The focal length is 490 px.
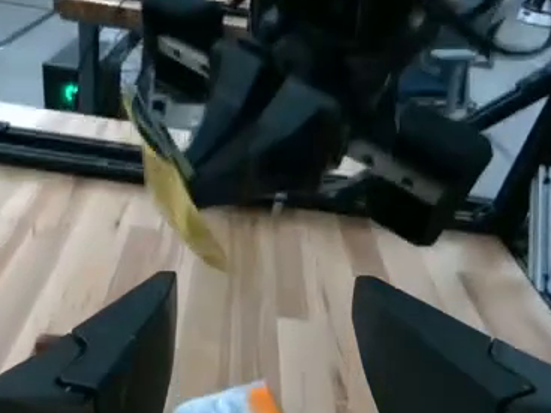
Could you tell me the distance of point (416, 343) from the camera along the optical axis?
0.081 metres

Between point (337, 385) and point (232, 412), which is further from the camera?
point (337, 385)

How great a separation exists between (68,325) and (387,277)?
340mm

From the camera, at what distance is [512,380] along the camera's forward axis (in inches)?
2.56

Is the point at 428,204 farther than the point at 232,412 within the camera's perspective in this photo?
No

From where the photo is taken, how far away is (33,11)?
4.148 meters

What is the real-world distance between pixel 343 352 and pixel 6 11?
15.164 feet

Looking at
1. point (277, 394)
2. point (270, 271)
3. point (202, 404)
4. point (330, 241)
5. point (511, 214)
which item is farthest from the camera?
point (511, 214)

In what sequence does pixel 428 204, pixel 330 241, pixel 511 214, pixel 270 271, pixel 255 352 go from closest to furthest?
1. pixel 428 204
2. pixel 255 352
3. pixel 270 271
4. pixel 330 241
5. pixel 511 214

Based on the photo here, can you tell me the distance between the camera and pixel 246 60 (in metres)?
0.227

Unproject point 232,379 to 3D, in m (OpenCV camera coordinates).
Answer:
(-0.036, 0.143, 0.396)

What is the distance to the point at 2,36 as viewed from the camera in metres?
3.456

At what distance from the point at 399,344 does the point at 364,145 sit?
154 mm

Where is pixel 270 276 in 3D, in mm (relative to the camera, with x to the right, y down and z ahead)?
(-7, 74, 516)

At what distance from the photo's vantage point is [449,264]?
0.606 meters

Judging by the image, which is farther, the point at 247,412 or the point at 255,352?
the point at 255,352

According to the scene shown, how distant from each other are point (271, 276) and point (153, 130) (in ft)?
1.162

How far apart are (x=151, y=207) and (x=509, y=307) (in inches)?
16.69

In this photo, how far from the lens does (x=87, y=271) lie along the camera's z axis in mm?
465

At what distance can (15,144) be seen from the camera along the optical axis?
627 mm

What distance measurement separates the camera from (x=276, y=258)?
547 mm

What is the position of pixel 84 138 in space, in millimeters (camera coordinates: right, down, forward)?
(-269, -96, 661)

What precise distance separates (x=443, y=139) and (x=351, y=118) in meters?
0.043
